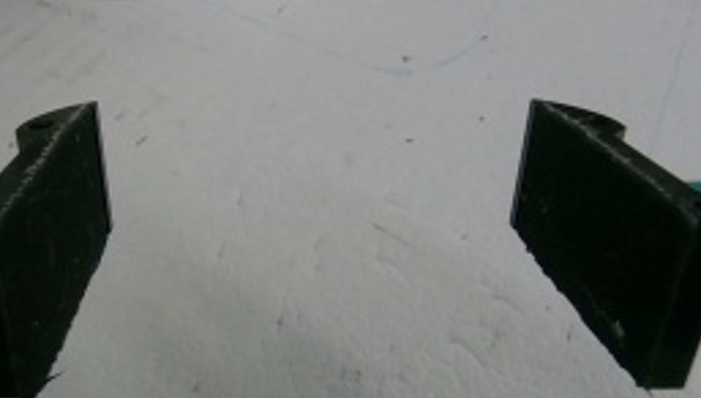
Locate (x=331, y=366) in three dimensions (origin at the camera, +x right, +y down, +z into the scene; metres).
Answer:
(-0.005, 0.043, 0.155)

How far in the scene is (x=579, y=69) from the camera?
23.5 cm

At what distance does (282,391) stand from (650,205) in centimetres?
9.9

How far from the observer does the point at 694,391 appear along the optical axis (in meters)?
0.163

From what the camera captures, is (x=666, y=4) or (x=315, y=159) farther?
(x=666, y=4)

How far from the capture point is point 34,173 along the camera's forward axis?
0.079 metres

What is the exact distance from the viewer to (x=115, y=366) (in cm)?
14.7

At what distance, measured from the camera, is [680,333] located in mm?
82

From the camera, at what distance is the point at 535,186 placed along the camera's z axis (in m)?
0.106

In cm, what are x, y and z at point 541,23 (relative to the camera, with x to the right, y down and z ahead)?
(7.6, -7.2, 25.0)

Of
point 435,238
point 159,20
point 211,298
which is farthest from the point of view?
point 159,20

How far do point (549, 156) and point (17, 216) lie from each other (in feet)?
0.269

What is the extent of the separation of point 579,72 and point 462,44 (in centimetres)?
4.4

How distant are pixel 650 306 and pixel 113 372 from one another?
4.75 inches

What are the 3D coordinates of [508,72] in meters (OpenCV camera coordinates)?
(0.058, -0.048, 0.230)

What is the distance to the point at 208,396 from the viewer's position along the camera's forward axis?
14.6 cm

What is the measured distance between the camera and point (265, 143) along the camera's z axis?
197 mm

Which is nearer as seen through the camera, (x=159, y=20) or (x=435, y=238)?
(x=435, y=238)

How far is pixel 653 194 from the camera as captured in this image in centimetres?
8.2

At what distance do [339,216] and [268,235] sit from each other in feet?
0.074

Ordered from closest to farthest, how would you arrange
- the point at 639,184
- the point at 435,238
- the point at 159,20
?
the point at 639,184 < the point at 435,238 < the point at 159,20

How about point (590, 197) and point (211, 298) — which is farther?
point (211, 298)

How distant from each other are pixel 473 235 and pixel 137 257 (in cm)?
9.9
